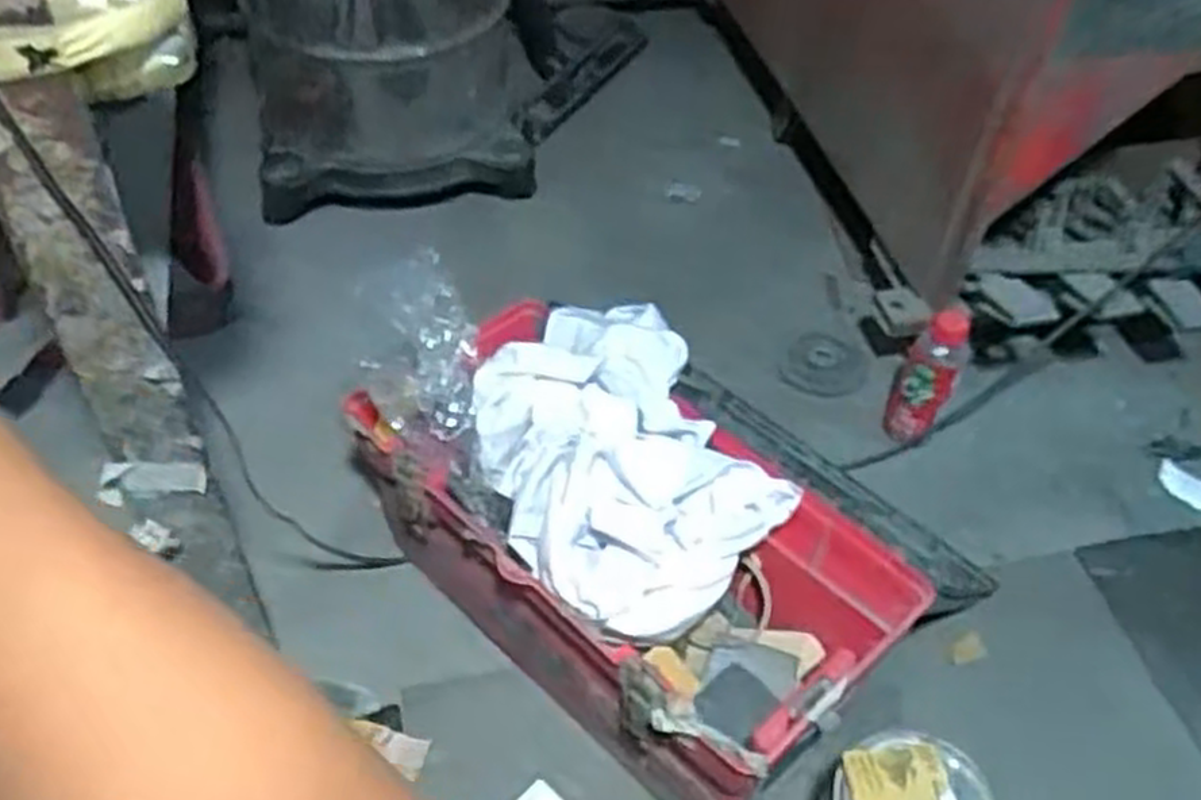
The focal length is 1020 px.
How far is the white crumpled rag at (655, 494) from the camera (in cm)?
80.0
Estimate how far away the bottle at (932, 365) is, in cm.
98.1
